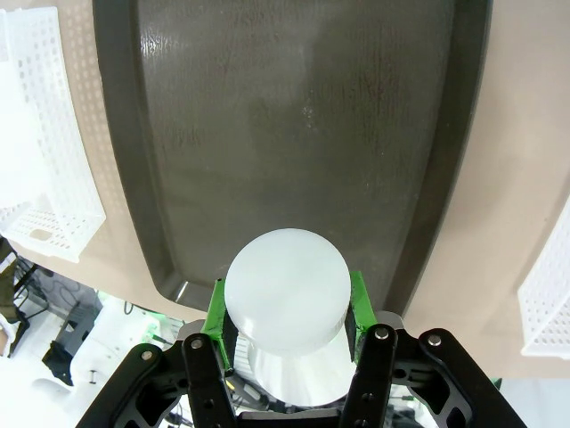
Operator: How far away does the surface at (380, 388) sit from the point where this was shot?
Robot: 75 millimetres.
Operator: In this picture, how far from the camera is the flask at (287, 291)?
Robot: 123 millimetres.
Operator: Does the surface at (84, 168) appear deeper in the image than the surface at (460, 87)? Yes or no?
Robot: Yes.
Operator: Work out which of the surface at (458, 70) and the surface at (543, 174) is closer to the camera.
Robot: The surface at (458, 70).
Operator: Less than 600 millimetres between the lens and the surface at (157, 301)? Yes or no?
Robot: Yes.
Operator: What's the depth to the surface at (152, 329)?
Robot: 740 millimetres.
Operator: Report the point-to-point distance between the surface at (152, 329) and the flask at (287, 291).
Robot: 747 millimetres.
